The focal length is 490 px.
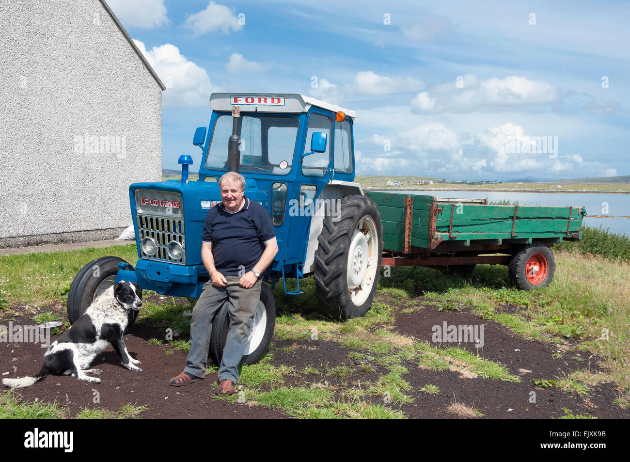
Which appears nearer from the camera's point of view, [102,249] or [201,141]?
[201,141]

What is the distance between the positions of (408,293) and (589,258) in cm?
796

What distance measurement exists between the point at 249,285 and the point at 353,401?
4.18ft

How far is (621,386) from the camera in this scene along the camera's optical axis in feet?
15.2

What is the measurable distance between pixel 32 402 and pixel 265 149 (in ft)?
10.8

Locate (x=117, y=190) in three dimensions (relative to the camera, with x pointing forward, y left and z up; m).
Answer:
(12.24, 4.95, 1.02)

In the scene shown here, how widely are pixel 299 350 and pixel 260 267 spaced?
1.36 m

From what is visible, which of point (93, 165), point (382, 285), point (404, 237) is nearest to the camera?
point (404, 237)

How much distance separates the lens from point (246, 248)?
427 cm

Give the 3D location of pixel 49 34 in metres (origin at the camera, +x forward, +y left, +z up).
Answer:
(10.32, 5.61, 4.14)

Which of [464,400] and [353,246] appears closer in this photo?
[464,400]

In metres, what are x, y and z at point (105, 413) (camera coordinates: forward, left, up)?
(3.49, 1.50, -1.30)

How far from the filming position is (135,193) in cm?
486

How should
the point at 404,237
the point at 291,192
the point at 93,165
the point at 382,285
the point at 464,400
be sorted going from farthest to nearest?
the point at 93,165
the point at 382,285
the point at 404,237
the point at 291,192
the point at 464,400

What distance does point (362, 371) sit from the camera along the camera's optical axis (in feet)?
15.4

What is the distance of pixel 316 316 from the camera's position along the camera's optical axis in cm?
639

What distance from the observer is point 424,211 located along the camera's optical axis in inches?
275

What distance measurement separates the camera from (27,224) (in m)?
10.2

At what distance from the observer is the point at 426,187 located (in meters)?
37.0

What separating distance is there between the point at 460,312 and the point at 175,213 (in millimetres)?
4393

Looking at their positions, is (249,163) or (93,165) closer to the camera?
(249,163)

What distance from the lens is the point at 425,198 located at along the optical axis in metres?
7.00

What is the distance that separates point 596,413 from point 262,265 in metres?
3.05
